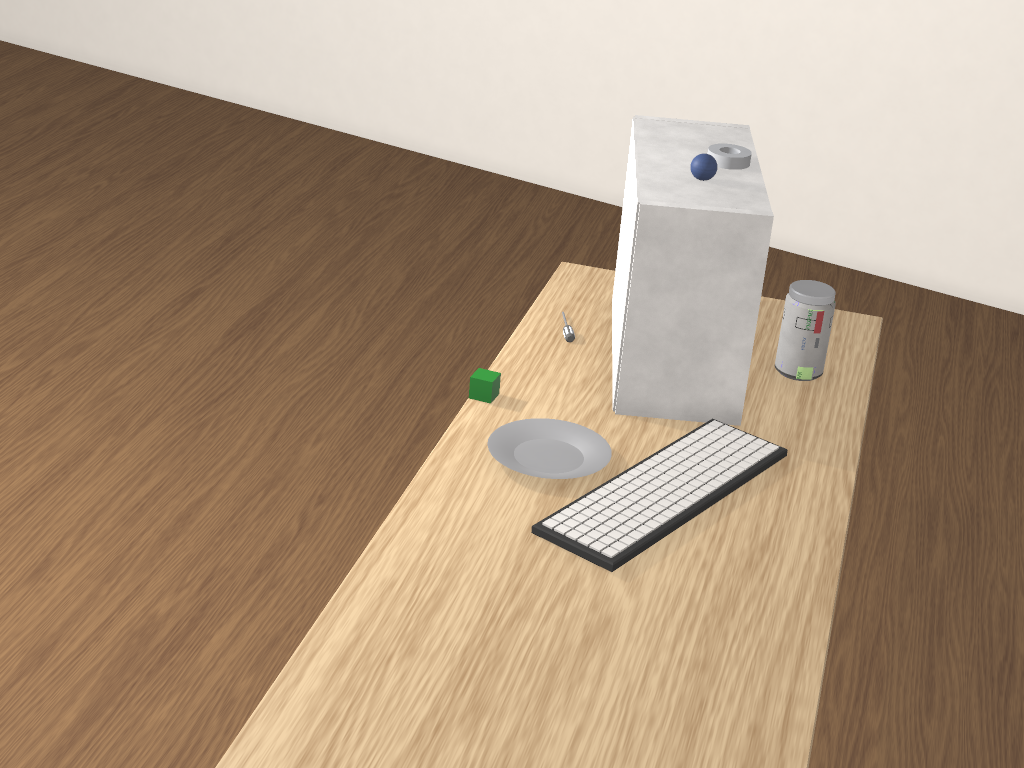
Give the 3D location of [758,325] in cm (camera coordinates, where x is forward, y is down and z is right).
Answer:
(274.0, -10.0, 42.1)

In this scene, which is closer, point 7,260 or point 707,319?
point 707,319

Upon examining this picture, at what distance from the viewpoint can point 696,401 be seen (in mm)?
2386

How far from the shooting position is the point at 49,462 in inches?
136.48

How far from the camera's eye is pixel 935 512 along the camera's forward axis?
3568 mm

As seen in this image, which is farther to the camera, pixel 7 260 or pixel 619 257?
pixel 7 260

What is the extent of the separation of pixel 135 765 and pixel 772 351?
49.08 inches

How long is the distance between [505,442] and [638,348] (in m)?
0.250

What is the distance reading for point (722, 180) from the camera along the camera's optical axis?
7.793 ft

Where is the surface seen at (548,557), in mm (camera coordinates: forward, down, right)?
(2034, 220, 46)

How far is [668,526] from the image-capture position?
6.882ft

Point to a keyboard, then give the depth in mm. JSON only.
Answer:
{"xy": [658, 494], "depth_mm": 2164}

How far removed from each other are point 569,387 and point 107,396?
1651 millimetres

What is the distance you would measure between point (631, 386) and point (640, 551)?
0.389 metres

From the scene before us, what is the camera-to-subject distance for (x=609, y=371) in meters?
2.533

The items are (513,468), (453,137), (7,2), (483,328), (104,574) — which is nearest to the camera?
(513,468)

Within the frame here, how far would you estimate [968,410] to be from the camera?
404.3 centimetres

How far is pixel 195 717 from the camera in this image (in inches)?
107.97
